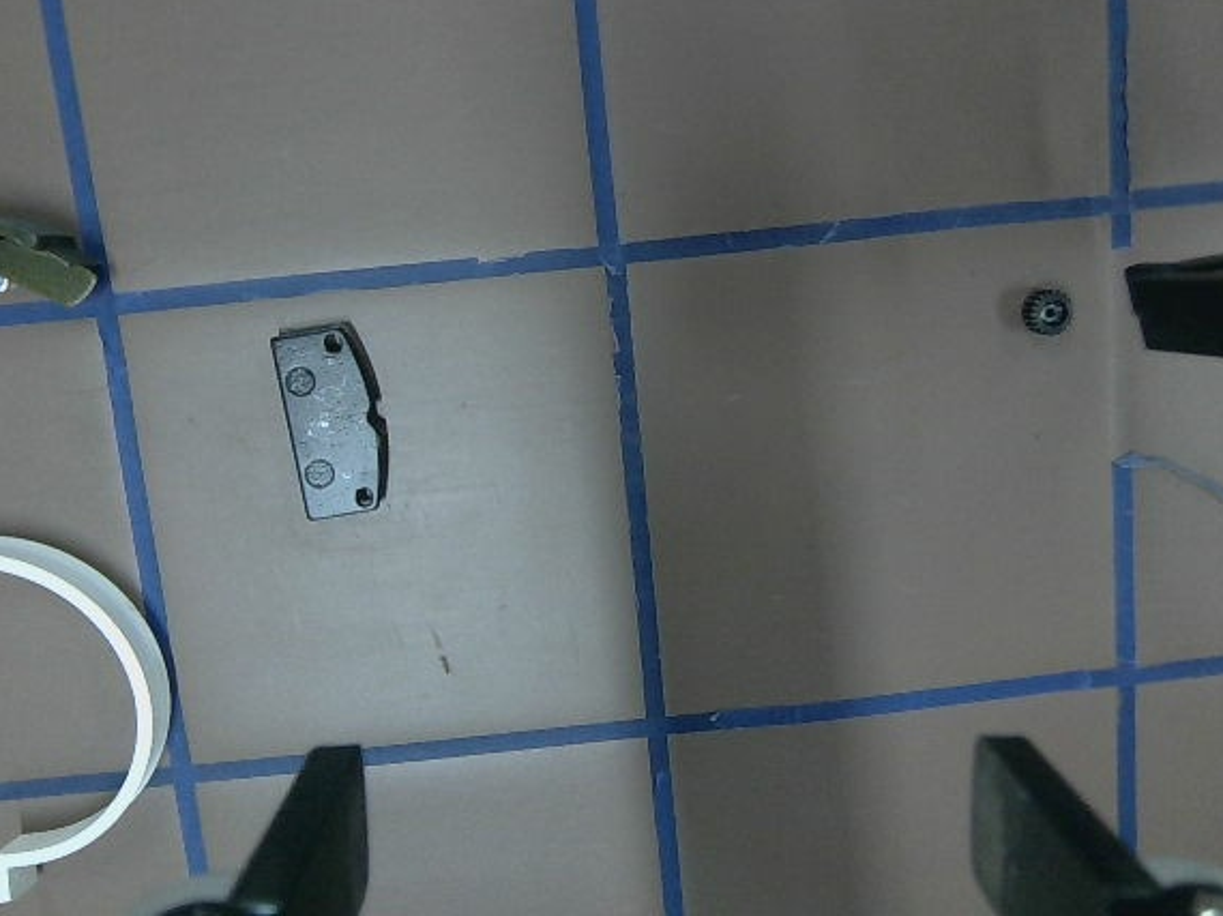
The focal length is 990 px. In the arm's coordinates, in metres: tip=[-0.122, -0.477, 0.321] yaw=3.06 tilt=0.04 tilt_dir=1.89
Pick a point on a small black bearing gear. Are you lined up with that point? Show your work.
Small black bearing gear: at (1048, 314)
Going straight down, the gripper lands at: (600, 427)
Error right in the picture ≈ 0.214 m
Error up in the picture ≈ 0.052 m
Picture right, in the arm's axes = (cos(yaw), sin(yaw)) = (cos(3.06), sin(3.06)) = (-0.997, 0.082)
Picture up, in the arm's axes = (-sin(yaw), cos(yaw)) = (-0.082, -0.997)
Move = error right · picture right + error up · picture up = 0.214 · (-0.997, 0.082) + 0.052 · (-0.082, -0.997) = (-0.218, -0.034) m
New position = tip + move = (-0.122, -0.477) + (-0.218, -0.034) = (-0.340, -0.511) m
Length of the move = √((-0.218)² + (-0.034)²) = 0.221 m
Lined up (within 0.02 m)? 0.221 ≥ 0.02, so no
